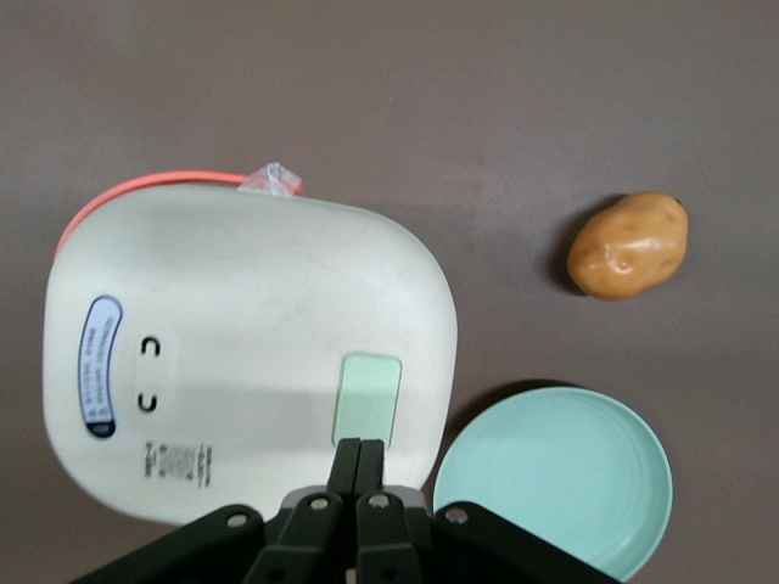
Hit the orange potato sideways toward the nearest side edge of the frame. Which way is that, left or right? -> right
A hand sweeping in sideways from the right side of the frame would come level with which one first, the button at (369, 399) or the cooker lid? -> the button
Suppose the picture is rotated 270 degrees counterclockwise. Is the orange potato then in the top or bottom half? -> bottom
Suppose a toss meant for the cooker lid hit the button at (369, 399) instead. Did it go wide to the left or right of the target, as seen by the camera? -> right
